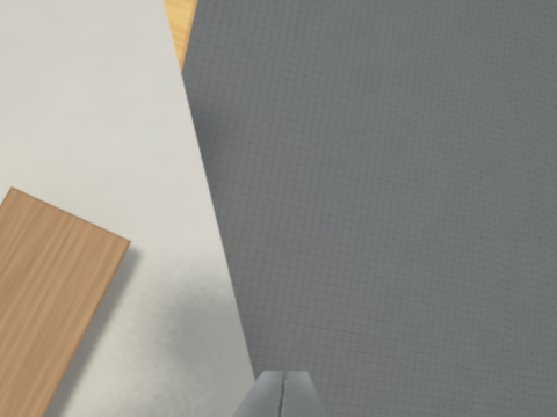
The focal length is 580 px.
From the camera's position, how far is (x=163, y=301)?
0.866ft

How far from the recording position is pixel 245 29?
112.2 centimetres

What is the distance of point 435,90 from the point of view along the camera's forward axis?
1.256 m

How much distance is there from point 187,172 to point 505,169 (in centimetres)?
116.0

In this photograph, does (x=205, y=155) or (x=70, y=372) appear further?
(x=205, y=155)

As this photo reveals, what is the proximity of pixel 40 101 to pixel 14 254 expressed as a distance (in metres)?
0.081

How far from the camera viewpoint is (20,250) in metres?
0.209

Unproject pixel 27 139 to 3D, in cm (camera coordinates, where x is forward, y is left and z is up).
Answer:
(25.5, 10.7, 2.9)

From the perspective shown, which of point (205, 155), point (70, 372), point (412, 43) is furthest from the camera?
point (412, 43)

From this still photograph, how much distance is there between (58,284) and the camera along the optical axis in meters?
0.212

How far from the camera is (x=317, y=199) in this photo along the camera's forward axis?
1122mm

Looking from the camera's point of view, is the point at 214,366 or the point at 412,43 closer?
the point at 214,366

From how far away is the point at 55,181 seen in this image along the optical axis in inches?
10.09

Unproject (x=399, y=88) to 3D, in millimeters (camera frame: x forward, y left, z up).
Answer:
(1224, -258, 256)

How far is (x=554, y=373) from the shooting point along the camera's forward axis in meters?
1.256

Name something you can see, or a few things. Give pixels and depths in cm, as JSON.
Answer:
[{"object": "block", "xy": [23, 307], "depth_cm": 20.7}]

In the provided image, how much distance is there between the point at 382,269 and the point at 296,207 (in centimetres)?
21.6

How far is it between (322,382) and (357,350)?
0.308 feet
